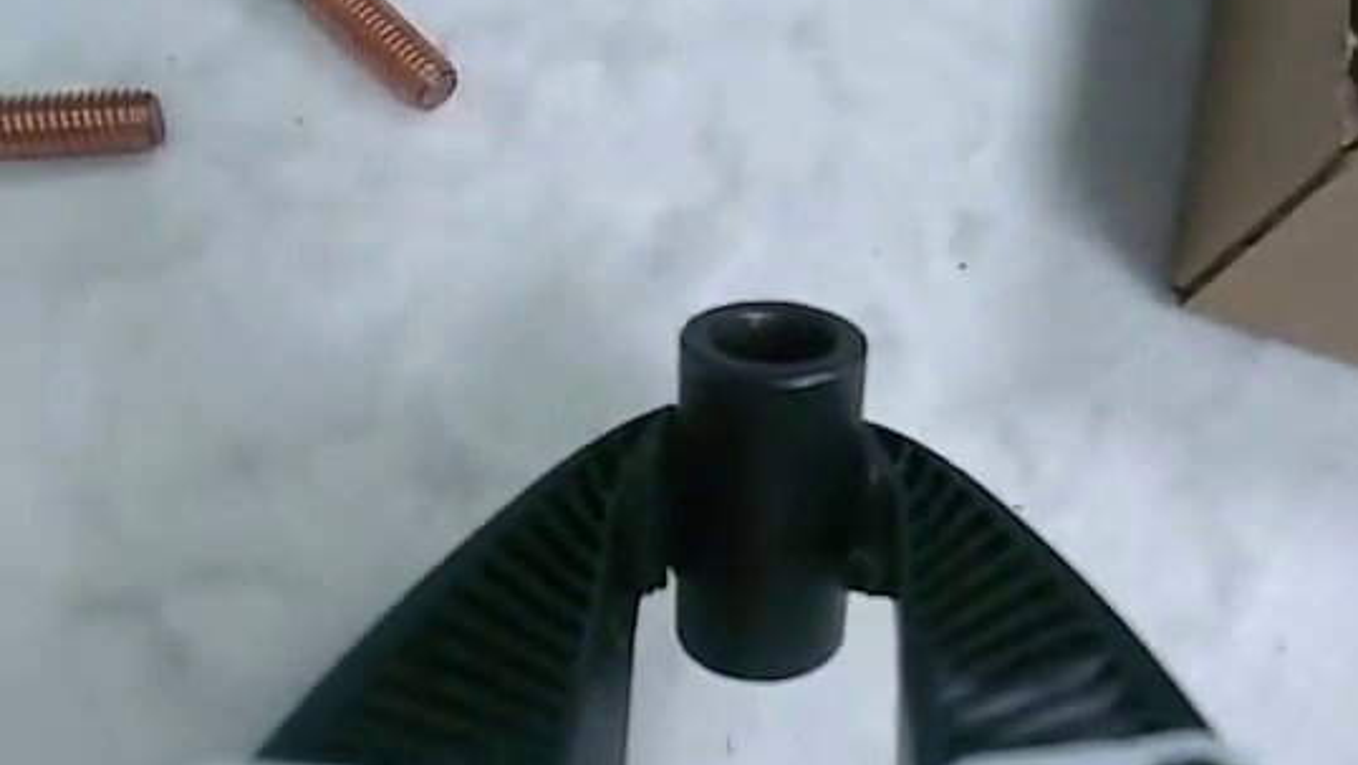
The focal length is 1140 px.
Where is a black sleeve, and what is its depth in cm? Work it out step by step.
Location: (771, 496)
Edges: (778, 301), (778, 680)
Size in the image = 680 - 301 = 379 px
Actual size ~ 4.0 cm
Distance = focal length * actual size / size in the image = 1140 * 4.0 / 379 = 12.0 cm
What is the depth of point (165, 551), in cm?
15.5
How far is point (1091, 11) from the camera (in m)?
0.201
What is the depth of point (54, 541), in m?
0.155
